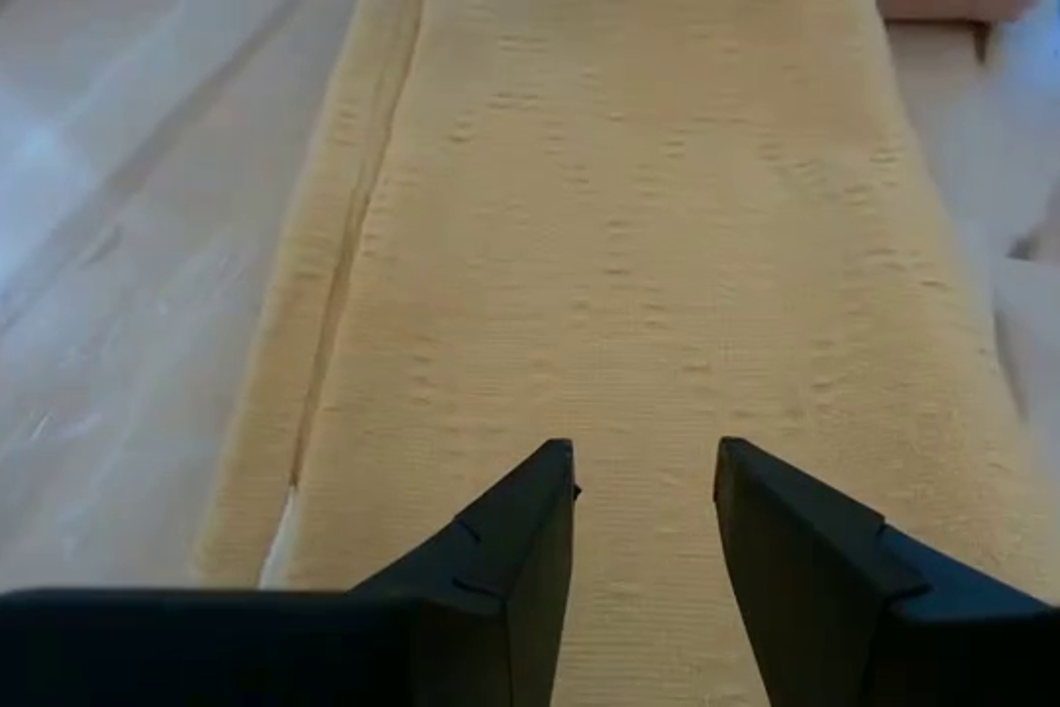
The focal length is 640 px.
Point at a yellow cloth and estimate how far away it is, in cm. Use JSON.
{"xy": [615, 256], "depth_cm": 19.1}
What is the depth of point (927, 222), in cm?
19.2
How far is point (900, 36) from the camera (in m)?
0.241
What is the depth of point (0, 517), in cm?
14.9
